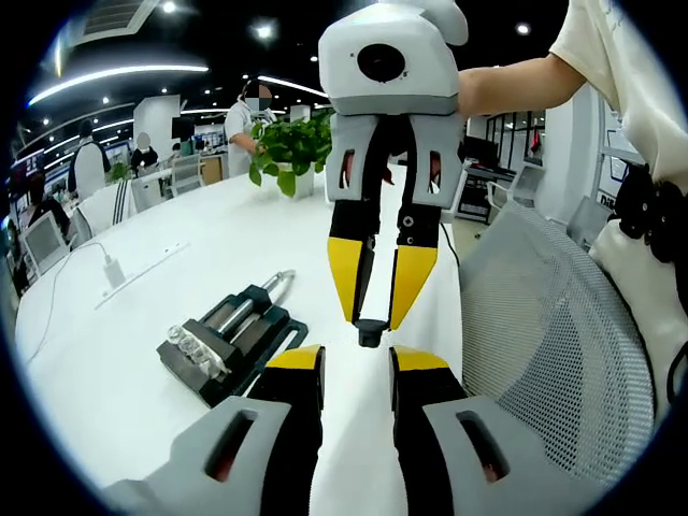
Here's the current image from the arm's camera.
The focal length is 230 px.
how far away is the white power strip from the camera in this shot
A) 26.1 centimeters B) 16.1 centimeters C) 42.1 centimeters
C)

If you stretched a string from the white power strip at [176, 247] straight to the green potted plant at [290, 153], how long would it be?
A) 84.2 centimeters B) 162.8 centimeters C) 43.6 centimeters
C)

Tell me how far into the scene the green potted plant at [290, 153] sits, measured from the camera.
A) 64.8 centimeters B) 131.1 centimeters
A)

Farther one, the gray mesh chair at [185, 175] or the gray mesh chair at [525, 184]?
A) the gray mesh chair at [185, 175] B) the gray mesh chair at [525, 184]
A)

